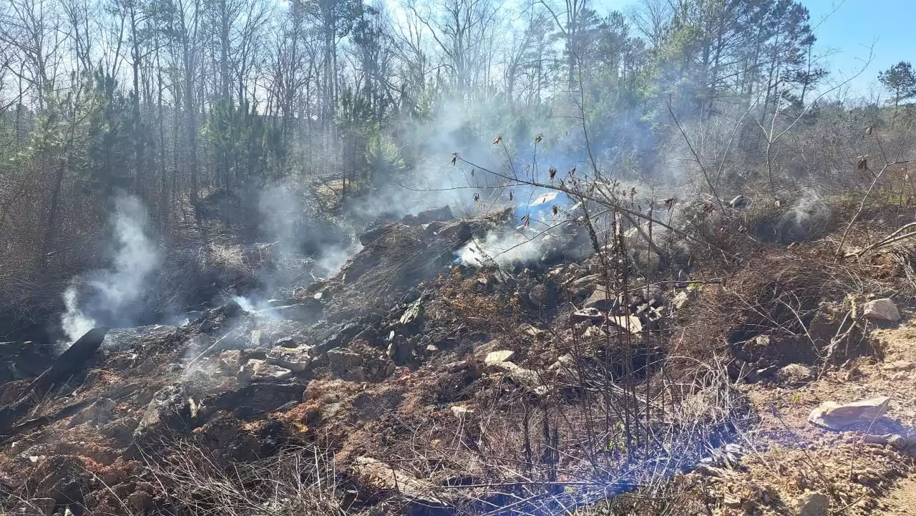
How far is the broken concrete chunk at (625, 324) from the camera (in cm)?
571.1
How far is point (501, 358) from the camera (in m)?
5.90
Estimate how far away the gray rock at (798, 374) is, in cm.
407.4
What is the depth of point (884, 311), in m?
4.29
